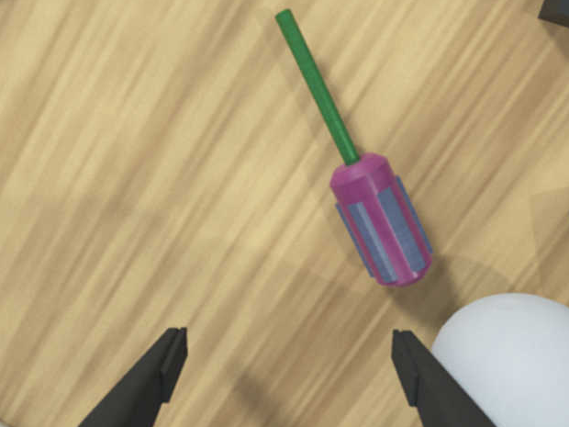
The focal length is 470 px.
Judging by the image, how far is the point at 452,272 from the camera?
0.558ft

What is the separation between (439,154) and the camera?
160 millimetres

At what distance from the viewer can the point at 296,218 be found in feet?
0.539

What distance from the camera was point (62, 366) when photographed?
17.5cm

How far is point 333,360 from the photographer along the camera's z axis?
177 millimetres

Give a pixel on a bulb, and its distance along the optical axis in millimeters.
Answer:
(534, 373), 125 millimeters

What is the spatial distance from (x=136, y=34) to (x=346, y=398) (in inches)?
5.85

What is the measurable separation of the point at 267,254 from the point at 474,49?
9.7 centimetres

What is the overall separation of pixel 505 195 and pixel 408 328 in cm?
5.9

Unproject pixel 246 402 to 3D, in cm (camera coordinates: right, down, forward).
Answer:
(-1.4, 7.2, 18.1)

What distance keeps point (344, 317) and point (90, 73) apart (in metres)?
0.120

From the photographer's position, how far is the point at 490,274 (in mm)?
171

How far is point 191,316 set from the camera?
172 mm

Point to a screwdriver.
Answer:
(365, 187)

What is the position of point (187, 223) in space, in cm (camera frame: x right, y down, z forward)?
(-3.4, 0.4, 16.4)

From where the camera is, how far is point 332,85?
154 millimetres
